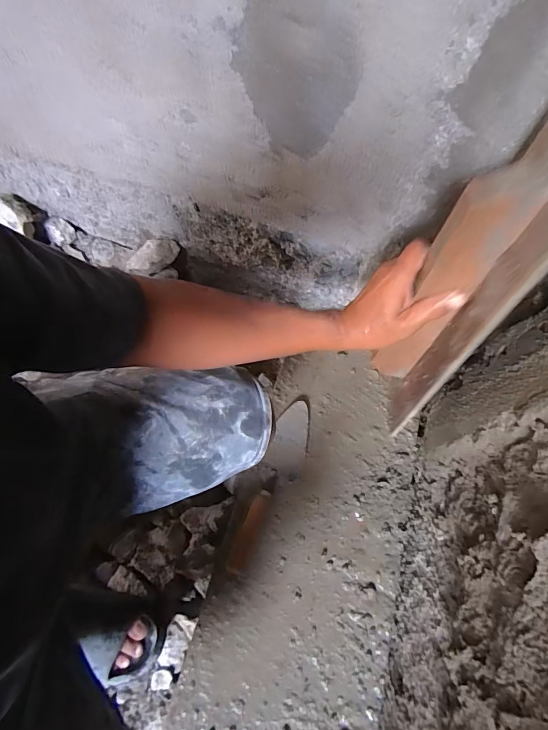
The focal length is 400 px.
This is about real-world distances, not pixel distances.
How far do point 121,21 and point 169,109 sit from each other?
10.1 cm

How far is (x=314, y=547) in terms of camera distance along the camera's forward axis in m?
0.68

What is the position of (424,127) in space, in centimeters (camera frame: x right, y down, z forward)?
(16.6, -26.2, 43.7)

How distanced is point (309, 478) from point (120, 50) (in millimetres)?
688

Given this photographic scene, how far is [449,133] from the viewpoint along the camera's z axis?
17.12 inches

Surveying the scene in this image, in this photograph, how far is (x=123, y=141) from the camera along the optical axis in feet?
2.04

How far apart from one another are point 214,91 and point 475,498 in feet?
1.95

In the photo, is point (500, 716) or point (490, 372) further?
point (490, 372)

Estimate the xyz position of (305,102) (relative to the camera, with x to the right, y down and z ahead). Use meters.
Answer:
(0.036, -0.302, 0.456)

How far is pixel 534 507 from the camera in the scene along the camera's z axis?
363 millimetres

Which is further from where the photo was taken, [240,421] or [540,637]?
[240,421]

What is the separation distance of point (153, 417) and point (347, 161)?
40.5 centimetres

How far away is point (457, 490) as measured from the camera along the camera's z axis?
1.759 feet

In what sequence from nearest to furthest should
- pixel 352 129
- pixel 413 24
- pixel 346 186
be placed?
pixel 413 24, pixel 352 129, pixel 346 186

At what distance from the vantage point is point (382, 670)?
604mm

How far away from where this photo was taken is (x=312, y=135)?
49.4 centimetres

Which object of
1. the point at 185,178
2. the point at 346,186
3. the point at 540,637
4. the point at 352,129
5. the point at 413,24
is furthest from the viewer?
the point at 185,178

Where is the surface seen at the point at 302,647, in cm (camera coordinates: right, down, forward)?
(4.4, 44.1, 61.5)

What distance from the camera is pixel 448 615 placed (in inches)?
19.65

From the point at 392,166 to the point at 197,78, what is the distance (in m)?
0.26

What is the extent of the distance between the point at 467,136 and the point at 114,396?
49.0 centimetres

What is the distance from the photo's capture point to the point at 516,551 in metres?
0.38

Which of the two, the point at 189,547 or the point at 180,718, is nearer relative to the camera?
the point at 180,718
